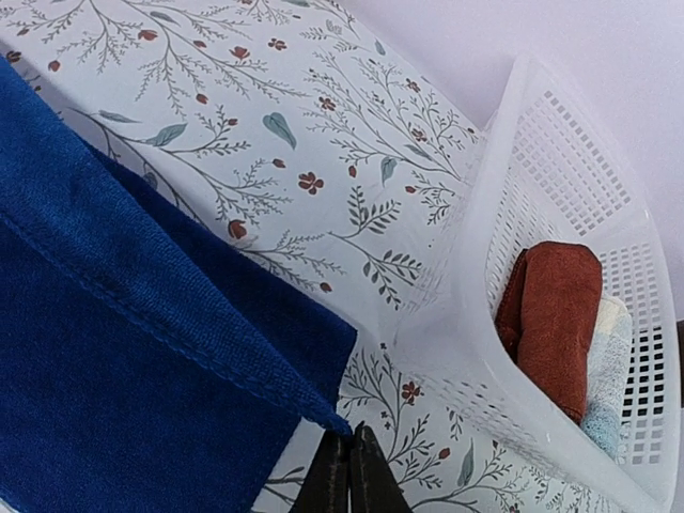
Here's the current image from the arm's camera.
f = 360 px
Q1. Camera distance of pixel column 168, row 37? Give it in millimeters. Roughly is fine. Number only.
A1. 218

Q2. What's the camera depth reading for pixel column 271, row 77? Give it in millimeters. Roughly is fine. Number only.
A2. 249

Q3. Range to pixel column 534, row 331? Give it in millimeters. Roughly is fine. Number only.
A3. 204

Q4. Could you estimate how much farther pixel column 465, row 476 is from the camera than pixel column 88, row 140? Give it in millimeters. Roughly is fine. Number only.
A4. 32

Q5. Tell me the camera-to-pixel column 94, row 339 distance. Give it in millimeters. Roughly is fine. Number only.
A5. 133

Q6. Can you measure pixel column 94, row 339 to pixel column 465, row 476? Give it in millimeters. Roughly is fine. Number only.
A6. 225

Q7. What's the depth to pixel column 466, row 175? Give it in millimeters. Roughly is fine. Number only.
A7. 315

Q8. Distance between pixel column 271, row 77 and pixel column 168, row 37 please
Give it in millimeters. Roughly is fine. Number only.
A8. 88

